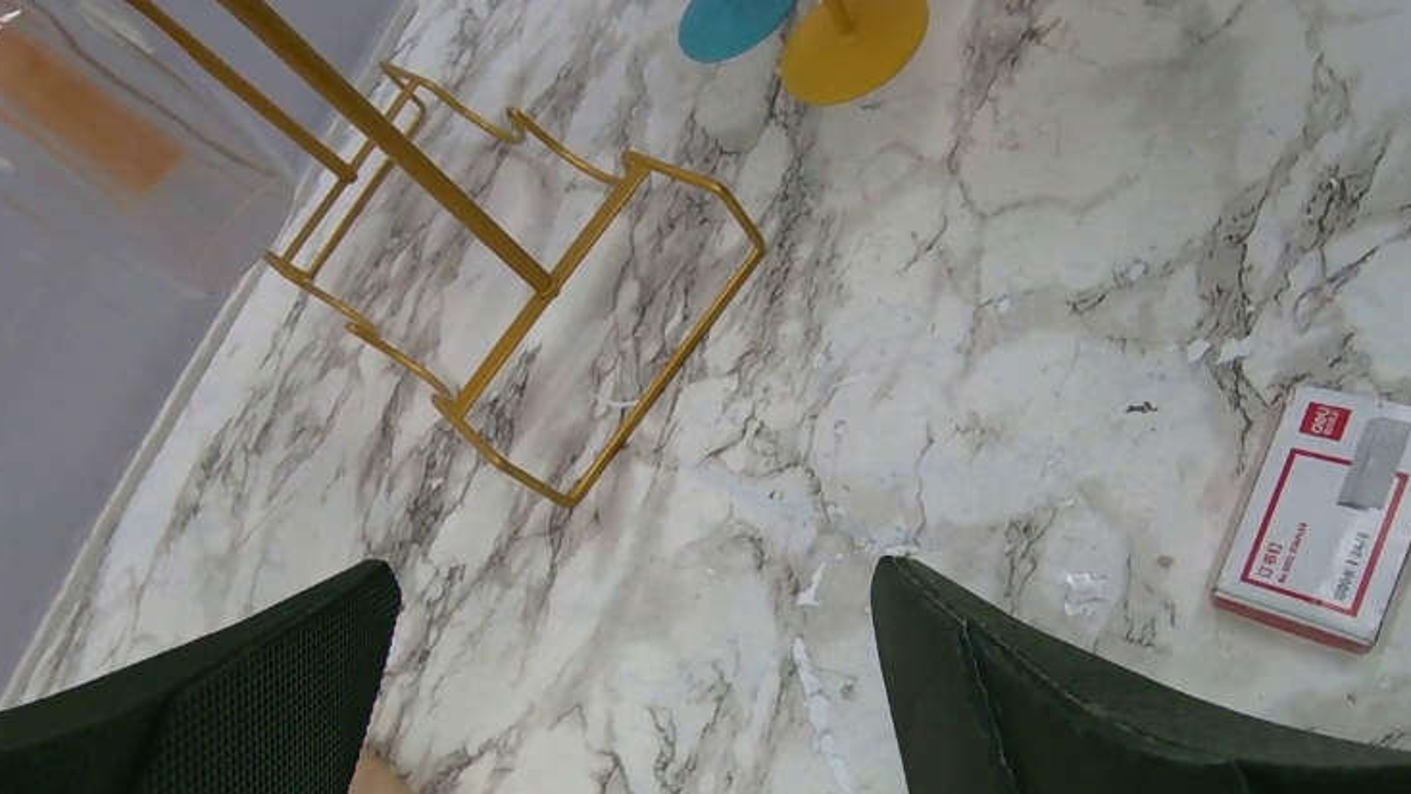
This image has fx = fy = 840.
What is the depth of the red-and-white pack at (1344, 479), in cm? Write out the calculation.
Actual size ≈ 7.0 cm
Edge pixels: (1289, 629), (1375, 398)
Size in the image = √((1375 − 1289)² + (629 − 398)²) = 246 px
Depth = focal length × actual size / size in the image = 840 × 7.0 / 246 = 23.9 cm
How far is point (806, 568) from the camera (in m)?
0.318
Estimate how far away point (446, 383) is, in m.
0.469
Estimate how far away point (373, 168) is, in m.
0.609
